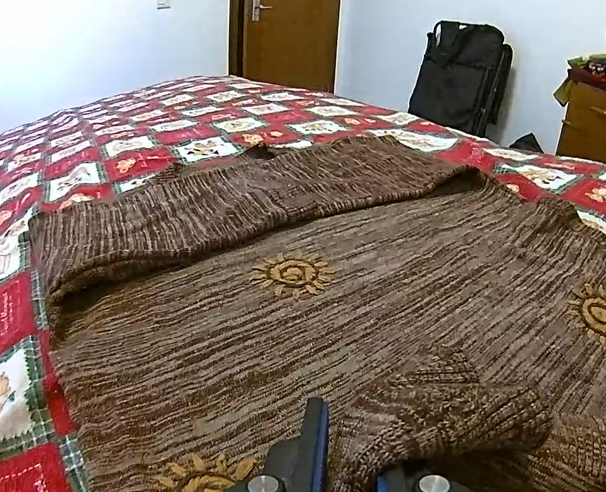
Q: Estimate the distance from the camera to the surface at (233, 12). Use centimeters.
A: 221 cm
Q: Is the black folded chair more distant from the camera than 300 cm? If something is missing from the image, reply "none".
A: No
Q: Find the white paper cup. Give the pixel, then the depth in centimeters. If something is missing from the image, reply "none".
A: none
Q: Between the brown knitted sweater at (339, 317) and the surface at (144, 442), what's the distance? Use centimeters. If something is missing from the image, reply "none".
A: 13 cm
